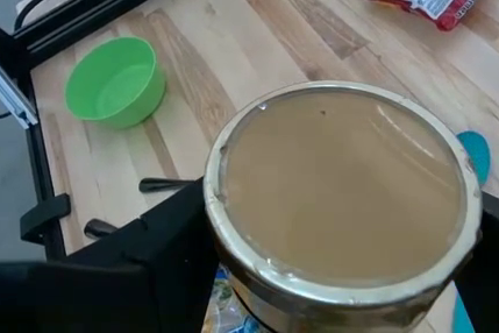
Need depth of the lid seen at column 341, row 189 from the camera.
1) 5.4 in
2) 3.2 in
2)
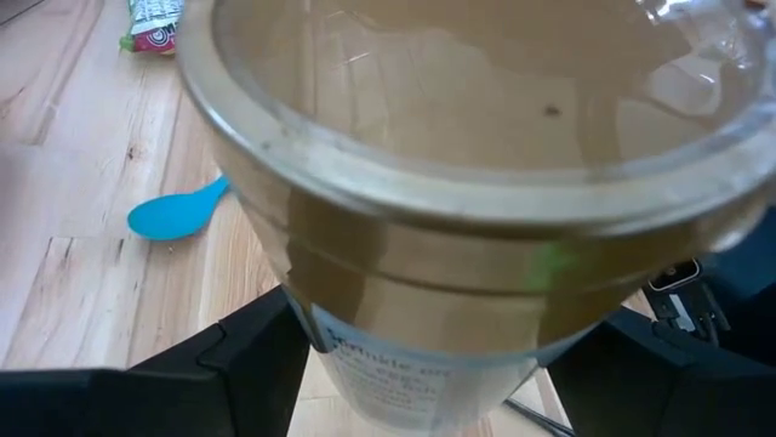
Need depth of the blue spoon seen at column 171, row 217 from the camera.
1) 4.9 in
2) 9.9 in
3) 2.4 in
2)
